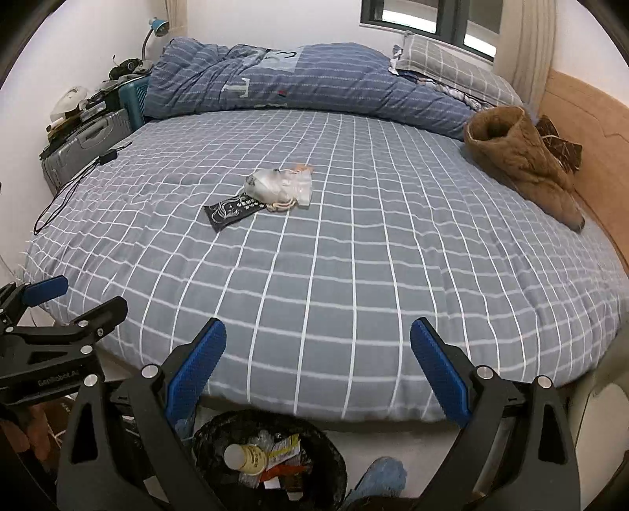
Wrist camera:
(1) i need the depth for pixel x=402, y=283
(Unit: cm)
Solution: About 27.8 centimeters from the camera.
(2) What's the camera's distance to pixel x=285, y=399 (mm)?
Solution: Roughly 211 millimeters from the viewpoint.
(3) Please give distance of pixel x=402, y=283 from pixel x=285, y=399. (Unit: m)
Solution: Best guess: 0.186 meters.
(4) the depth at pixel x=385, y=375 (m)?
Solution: About 0.212 meters.
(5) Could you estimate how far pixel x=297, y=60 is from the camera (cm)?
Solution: 71.6 centimeters, roughly.
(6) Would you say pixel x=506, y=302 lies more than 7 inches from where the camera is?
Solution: Yes.
